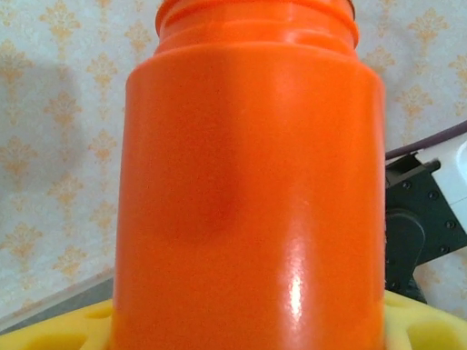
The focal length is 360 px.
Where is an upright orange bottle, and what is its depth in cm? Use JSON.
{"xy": [247, 203], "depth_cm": 5.1}
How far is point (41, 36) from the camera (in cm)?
48.5
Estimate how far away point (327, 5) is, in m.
0.06
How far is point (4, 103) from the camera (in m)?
0.46
